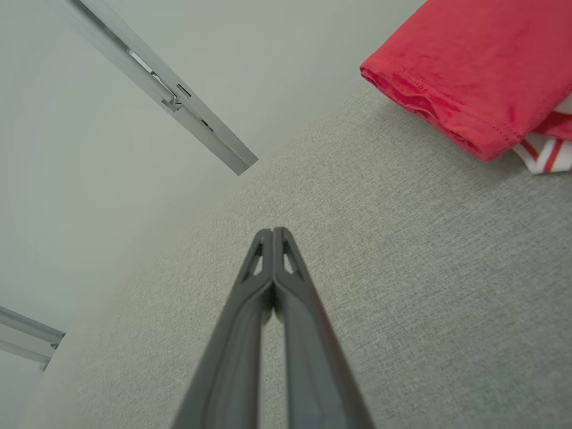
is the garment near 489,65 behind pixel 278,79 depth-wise No.
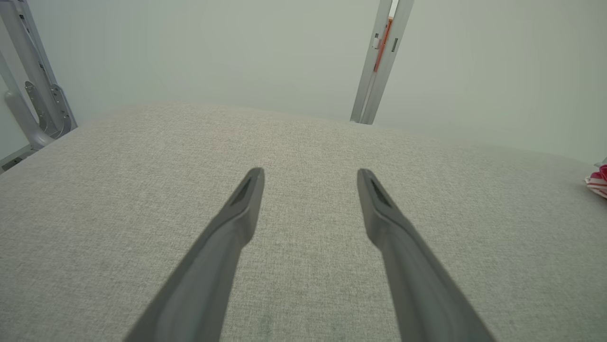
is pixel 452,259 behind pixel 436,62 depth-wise No.
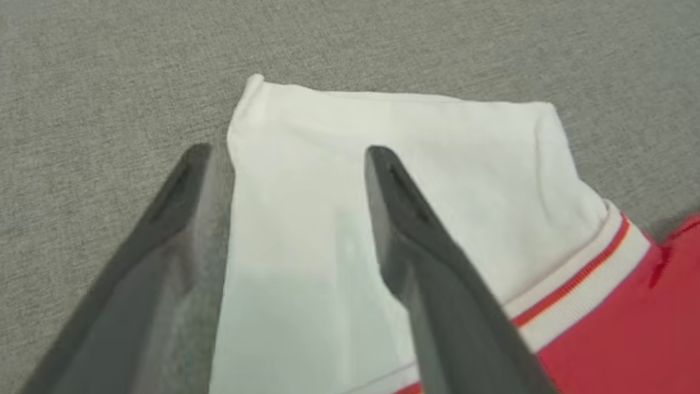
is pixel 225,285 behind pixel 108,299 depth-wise Yes.
